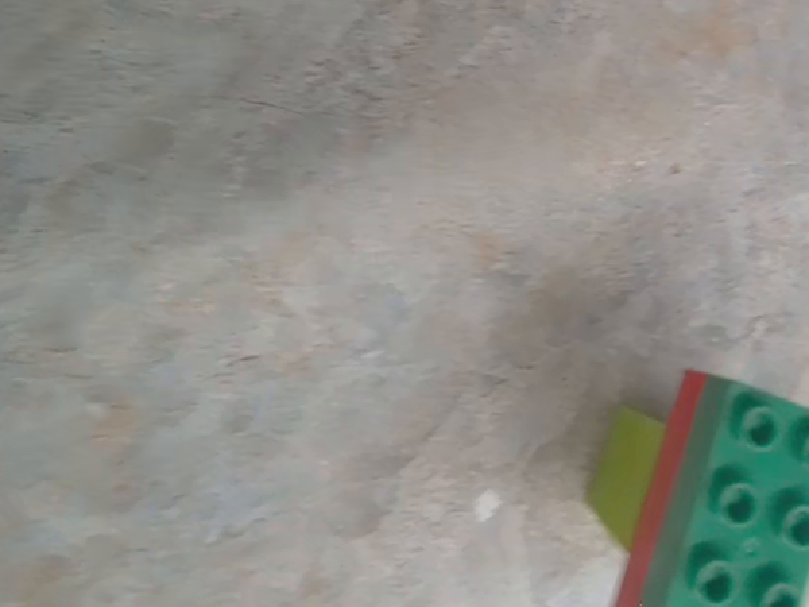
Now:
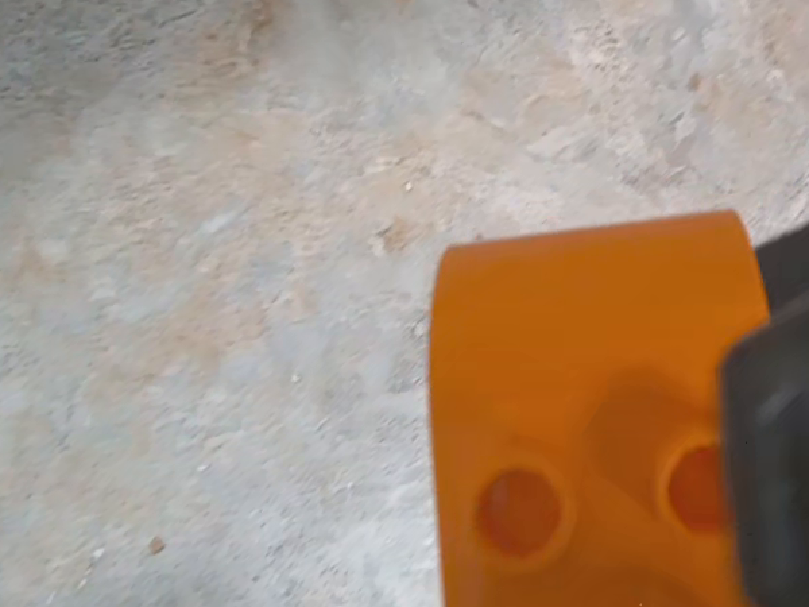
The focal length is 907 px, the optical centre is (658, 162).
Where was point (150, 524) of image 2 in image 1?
[673, 155]
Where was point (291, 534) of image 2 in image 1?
[758, 189]
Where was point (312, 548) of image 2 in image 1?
[769, 203]
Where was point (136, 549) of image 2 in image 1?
[662, 170]
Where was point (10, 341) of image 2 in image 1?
[606, 8]
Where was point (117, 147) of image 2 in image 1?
out of view
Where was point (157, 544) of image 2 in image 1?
[675, 170]
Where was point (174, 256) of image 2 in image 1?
out of view
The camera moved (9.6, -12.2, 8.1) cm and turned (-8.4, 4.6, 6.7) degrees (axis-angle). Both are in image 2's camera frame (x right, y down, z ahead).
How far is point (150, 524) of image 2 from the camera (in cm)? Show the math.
In image 1: (673, 155)
Lens distortion: small, but non-square pixels can throw off triangulation
Depth by eye ≈ 20.9 cm
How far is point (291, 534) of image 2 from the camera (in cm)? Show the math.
In image 1: (758, 189)
Lens distortion: small, but non-square pixels can throw off triangulation
Depth by eye ≈ 21.9 cm
